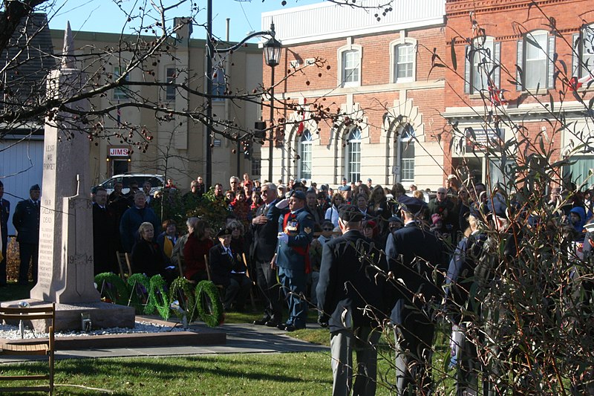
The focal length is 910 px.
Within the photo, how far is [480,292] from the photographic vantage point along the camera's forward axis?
12.3 feet

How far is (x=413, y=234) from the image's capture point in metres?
7.79

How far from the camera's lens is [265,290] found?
551 inches

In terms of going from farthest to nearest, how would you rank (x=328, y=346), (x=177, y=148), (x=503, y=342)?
(x=177, y=148), (x=328, y=346), (x=503, y=342)

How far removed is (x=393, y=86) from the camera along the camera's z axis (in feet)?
119

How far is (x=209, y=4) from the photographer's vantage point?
1798cm

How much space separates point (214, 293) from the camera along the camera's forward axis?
1216cm

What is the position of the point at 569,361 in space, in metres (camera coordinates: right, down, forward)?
(1.07, 0.64, 3.57)

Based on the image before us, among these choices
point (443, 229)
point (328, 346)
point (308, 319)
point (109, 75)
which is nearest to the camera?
point (109, 75)

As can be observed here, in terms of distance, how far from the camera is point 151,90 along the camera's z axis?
47.4 meters

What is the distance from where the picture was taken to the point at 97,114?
7.41 metres

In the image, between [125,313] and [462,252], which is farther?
[125,313]

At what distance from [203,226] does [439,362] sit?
10.8 metres

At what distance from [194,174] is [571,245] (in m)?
48.4

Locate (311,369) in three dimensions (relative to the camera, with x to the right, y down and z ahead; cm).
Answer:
(16, 194, 1022)

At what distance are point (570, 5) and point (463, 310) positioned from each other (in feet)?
88.3

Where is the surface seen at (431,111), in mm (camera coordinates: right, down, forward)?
(5083, -3295, 34344)

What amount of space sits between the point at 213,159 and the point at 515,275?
49007 mm

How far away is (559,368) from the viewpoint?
3.64 m

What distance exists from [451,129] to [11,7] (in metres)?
4.18

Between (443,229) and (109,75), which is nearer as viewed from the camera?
(109,75)

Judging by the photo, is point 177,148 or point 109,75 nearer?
point 109,75

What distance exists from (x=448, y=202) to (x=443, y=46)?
53.8 ft
